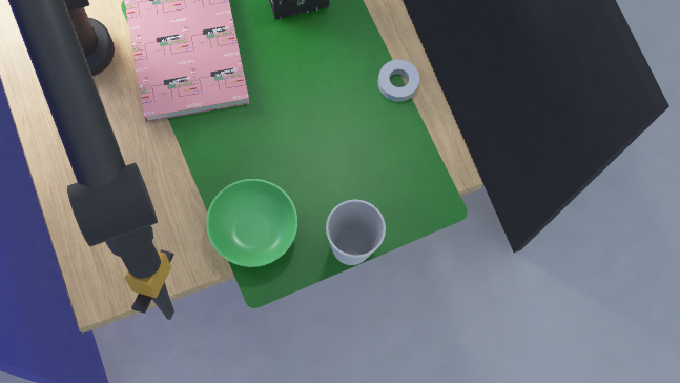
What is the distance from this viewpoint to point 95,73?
56.14 inches

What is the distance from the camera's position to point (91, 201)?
0.934m

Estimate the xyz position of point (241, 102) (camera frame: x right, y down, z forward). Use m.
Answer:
(-0.157, -0.141, 1.428)

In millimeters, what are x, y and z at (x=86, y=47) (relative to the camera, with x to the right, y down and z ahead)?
(-389, -220, 1386)

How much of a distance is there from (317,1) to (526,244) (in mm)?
954

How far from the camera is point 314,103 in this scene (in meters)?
1.439

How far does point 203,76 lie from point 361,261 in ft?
1.270

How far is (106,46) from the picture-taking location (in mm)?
1413

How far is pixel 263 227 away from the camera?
53.94 inches

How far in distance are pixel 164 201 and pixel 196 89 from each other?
0.183 m

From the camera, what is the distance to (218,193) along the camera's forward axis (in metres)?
1.387

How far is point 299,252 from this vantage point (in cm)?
136.6

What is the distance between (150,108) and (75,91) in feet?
1.533

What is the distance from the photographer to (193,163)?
139.9 centimetres

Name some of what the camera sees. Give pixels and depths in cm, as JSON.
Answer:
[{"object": "bowl", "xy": [251, 222], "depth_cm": 137.2}, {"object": "cup", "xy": [354, 230], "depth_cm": 137.5}, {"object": "book", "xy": [184, 43], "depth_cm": 143.5}]
